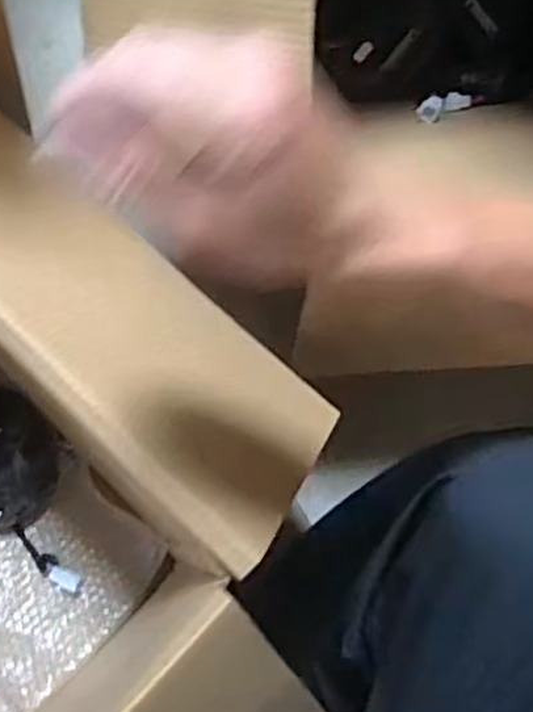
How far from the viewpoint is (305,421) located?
1.966 ft

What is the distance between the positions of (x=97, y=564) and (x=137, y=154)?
1.988ft

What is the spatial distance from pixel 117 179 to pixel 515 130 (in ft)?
2.177

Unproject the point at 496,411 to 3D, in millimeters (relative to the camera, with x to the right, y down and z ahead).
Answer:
(210, 50, 765)

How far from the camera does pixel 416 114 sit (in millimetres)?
769

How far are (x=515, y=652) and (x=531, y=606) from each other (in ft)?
0.075

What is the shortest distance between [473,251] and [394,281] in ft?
0.128

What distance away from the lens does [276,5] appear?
0.470 metres

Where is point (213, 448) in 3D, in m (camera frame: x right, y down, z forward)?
(-0.034, 0.055, 0.466)

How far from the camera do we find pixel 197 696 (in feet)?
1.465

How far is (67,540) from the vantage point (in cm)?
79.6

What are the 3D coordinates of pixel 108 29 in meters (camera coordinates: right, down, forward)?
(-0.121, -0.249, 0.562)

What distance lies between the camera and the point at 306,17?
1.513 feet

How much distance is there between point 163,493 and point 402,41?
0.561 m

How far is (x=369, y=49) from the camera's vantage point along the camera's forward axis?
0.784 metres

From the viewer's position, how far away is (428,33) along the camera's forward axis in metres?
0.795

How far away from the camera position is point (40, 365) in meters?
0.444
